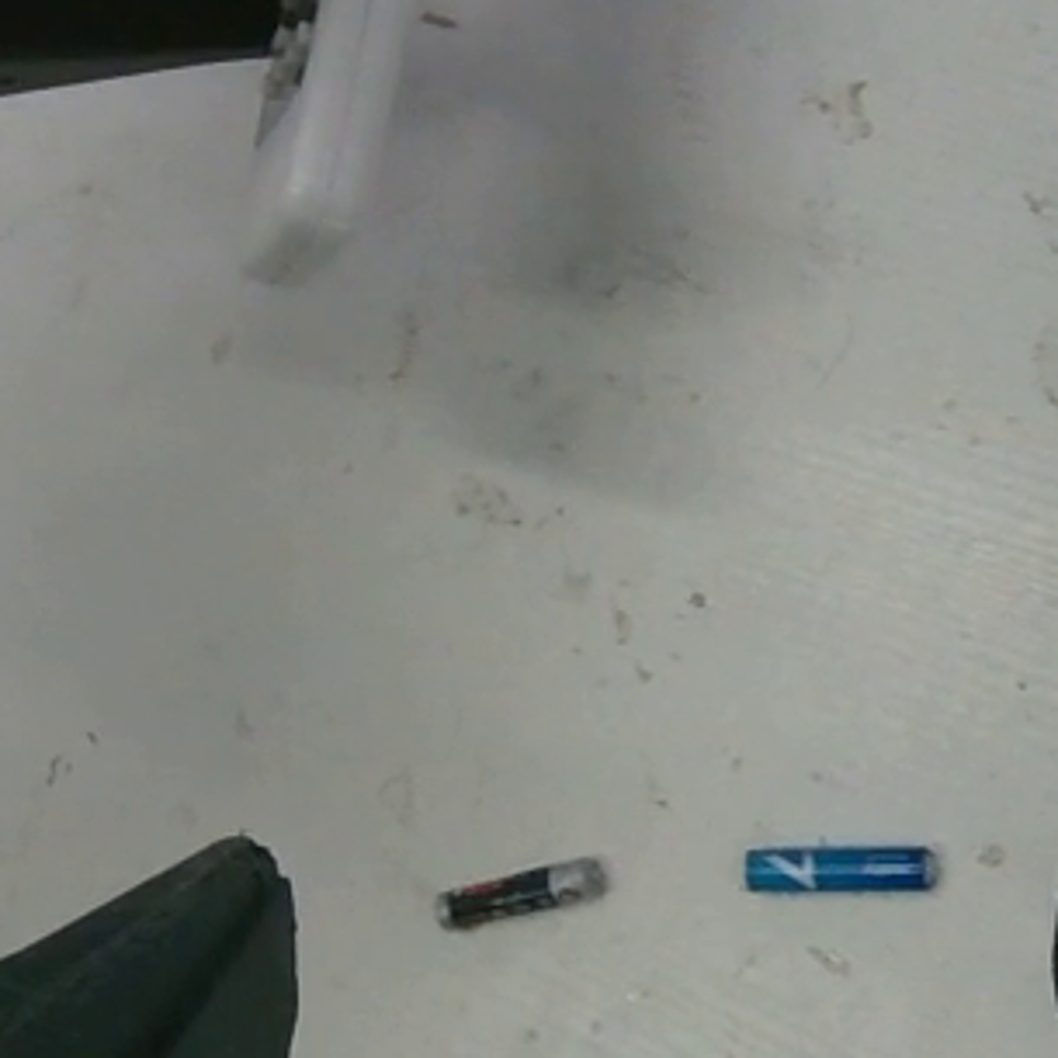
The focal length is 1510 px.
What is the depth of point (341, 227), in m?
0.280
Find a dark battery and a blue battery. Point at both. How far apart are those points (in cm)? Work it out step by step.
Dark battery: pixel (567, 882), depth ≈ 36.6 cm
Blue battery: pixel (782, 865), depth ≈ 35.0 cm
Difference across the image ≈ 5.2 cm
Depth difference = 36.6 − 35.0 = 1.6 cm
Total distance = √(difference across the image² + depth difference²) = √(5.2² + 1.6²) = 5.4 cm
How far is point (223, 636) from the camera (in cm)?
41.8
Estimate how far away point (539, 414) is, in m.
0.392
